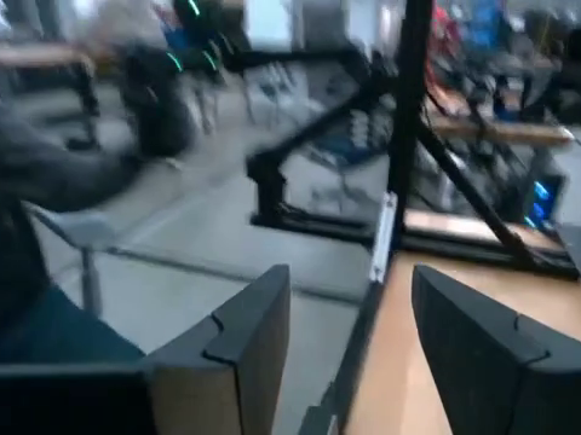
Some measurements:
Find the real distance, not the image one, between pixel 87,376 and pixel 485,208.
670 mm.

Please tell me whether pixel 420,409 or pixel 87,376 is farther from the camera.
Pixel 420,409.

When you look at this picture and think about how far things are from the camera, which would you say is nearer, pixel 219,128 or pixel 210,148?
Pixel 210,148.

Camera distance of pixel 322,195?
3058 mm.

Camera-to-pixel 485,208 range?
615 mm.

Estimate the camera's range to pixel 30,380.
36 mm.

